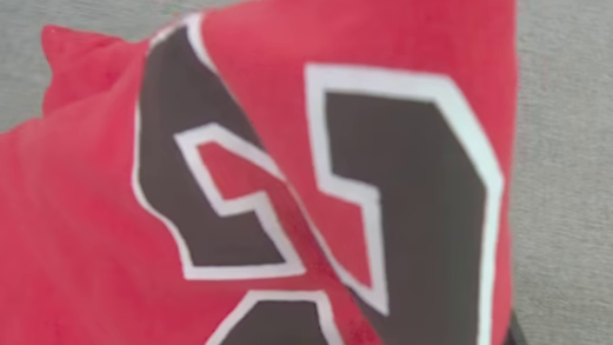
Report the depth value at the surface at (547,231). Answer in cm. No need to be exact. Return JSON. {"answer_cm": 25}
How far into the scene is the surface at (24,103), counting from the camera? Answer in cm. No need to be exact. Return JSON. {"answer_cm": 28}
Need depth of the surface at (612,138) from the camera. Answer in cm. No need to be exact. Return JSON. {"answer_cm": 28}
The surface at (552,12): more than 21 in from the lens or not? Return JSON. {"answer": false}
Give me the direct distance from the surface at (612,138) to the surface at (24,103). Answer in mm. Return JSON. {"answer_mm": 271}
